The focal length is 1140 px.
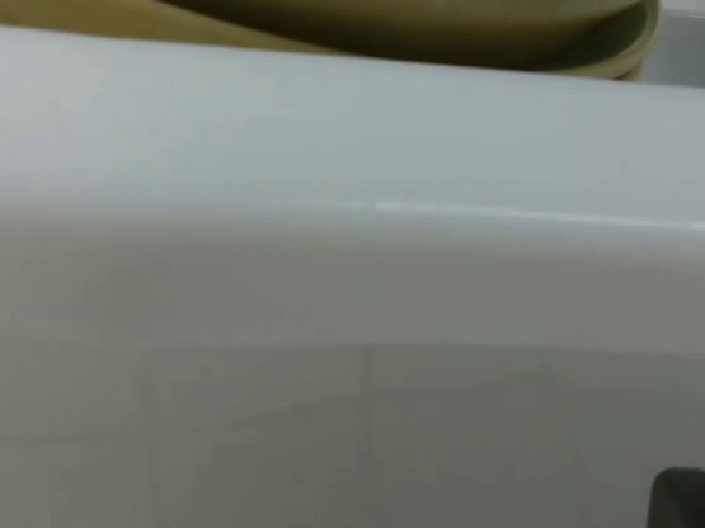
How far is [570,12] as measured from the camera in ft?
0.604

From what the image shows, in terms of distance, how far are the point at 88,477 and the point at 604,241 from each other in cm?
8.9

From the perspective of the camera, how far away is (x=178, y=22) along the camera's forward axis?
0.551ft

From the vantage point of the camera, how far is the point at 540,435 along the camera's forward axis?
17.1 centimetres

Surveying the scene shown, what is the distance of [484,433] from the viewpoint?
0.558ft

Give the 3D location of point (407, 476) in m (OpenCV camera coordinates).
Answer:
(0.008, 0.033, 0.179)

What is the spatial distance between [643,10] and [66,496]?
131mm

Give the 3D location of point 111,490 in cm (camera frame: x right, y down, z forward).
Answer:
(-3.7, 3.5, 17.7)

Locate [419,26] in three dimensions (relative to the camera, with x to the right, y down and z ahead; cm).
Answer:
(1.0, -3.7, 17.8)

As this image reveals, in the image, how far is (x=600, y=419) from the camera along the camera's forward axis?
0.167 m

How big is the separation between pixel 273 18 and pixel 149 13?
2.0 cm

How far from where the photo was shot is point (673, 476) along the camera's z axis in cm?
11.6

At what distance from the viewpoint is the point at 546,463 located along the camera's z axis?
177 millimetres

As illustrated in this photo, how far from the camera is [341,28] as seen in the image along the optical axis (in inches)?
6.95

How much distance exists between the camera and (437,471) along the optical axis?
7.02 inches
